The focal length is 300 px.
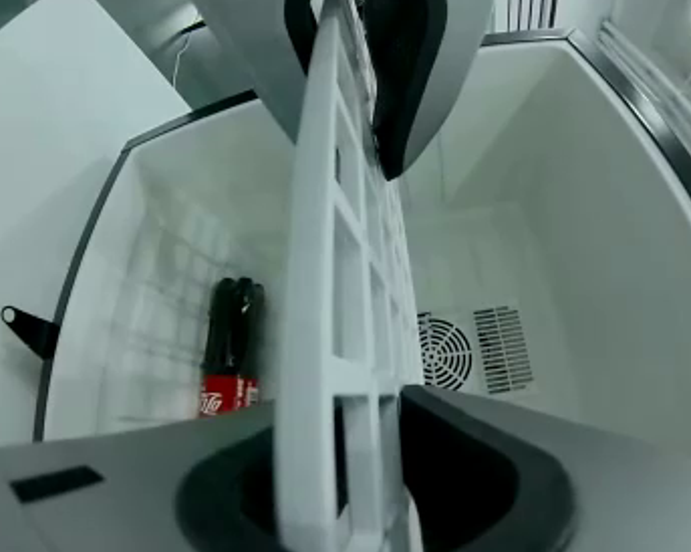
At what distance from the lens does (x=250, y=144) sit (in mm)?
258

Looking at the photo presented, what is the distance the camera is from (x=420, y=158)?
28.0 centimetres

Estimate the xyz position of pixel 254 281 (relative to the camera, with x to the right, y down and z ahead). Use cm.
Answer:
(-12.2, 0.8, 40.6)

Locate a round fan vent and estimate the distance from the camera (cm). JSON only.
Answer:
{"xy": [446, 351], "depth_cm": 29.7}

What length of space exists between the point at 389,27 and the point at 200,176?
255mm

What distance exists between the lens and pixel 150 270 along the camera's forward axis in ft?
0.92

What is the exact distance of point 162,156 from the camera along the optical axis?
267 mm

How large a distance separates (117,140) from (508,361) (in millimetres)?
491

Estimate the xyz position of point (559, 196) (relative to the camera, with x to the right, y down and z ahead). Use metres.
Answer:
(0.194, -0.070, 0.230)

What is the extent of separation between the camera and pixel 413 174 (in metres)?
0.30

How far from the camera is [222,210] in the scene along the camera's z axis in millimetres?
342

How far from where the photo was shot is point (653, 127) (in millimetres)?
109

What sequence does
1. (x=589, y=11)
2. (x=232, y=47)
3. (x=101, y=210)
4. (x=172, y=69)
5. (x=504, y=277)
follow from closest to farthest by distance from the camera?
1. (x=232, y=47)
2. (x=101, y=210)
3. (x=504, y=277)
4. (x=172, y=69)
5. (x=589, y=11)

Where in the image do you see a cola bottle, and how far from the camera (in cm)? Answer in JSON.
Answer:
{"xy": [232, 347], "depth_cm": 32.7}

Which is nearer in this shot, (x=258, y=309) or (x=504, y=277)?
(x=504, y=277)

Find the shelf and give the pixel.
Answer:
(343, 272)

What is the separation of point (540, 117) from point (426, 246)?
192mm

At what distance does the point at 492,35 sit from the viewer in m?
0.18

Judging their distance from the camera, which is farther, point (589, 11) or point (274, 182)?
point (589, 11)

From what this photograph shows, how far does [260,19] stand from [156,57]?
167.2cm
